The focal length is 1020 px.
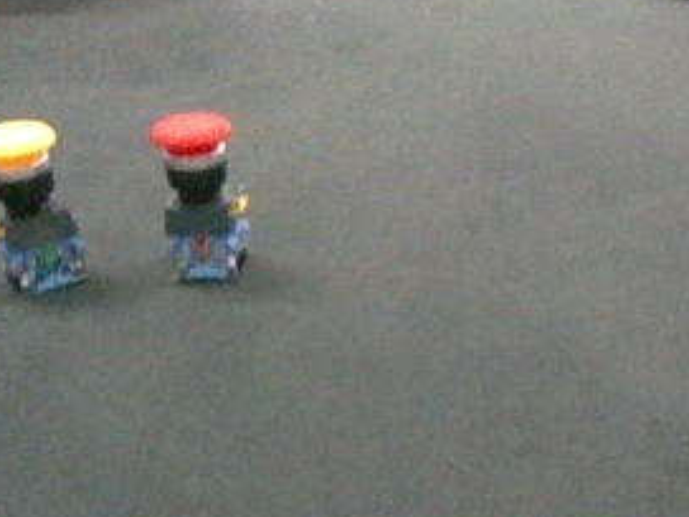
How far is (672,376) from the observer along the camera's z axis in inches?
16.98

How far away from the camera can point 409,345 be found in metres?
0.47

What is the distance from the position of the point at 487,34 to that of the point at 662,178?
38.3cm

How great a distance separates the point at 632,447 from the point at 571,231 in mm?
210

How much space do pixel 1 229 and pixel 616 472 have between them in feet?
1.03

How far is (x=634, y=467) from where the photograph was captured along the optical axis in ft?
1.23

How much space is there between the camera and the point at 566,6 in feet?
3.56

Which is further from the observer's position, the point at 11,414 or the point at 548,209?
the point at 548,209

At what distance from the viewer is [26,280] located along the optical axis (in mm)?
533

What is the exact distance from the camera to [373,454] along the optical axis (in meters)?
0.40

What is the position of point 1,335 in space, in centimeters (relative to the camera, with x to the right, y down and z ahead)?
(-15.7, 3.7, 50.2)

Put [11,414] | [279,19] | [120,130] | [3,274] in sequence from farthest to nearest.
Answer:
[279,19] → [120,130] → [3,274] → [11,414]

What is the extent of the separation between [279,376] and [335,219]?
0.17 m

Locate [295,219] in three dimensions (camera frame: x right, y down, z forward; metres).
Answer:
(-0.027, -0.022, 0.607)

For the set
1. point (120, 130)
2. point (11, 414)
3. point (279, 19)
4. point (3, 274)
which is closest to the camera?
point (11, 414)

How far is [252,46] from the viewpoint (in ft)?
3.19

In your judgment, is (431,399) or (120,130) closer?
(431,399)

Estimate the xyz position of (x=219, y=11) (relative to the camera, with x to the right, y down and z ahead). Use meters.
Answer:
(-0.124, -0.250, 1.105)

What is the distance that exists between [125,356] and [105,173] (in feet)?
0.79

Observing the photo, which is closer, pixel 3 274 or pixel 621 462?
pixel 621 462

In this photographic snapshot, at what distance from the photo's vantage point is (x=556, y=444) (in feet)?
1.29

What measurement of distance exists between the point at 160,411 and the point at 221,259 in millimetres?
116

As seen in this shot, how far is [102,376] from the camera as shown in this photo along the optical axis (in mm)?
465
